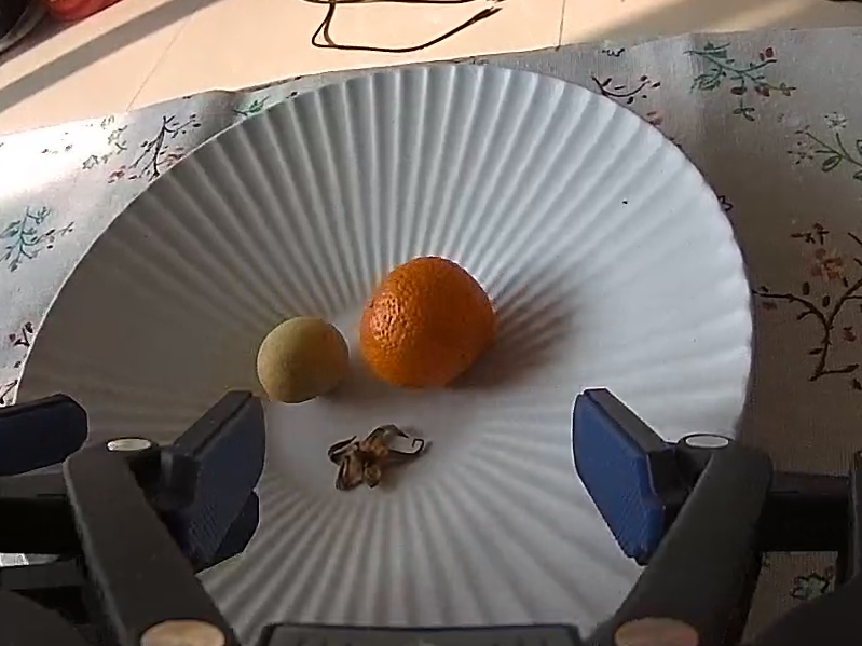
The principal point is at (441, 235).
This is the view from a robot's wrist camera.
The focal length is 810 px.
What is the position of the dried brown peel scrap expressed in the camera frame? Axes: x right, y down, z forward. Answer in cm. (-1.2, 6.5, 21.6)
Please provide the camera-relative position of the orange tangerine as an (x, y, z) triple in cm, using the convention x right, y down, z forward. (0.3, 2.7, 21.2)
